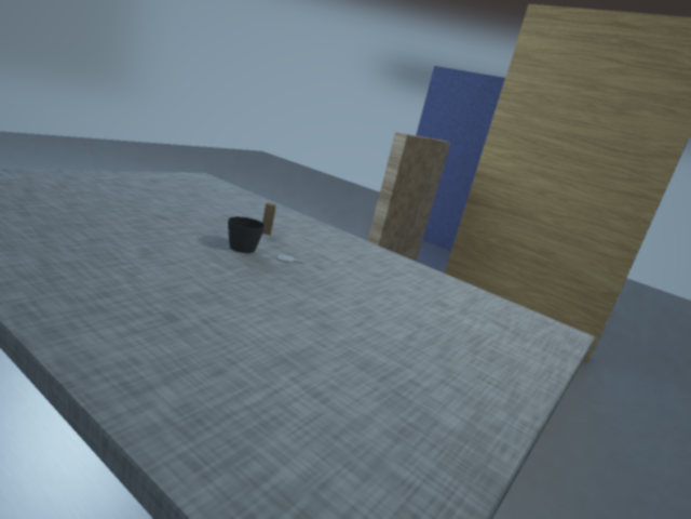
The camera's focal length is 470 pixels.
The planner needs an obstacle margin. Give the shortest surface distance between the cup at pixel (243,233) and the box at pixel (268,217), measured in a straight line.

81 mm.

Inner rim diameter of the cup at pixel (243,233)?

61 mm.

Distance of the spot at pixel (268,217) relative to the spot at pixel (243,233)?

143 mm.

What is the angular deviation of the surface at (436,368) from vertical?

90°.

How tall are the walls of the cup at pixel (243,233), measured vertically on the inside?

43 mm.

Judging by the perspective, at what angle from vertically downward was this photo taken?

72°.

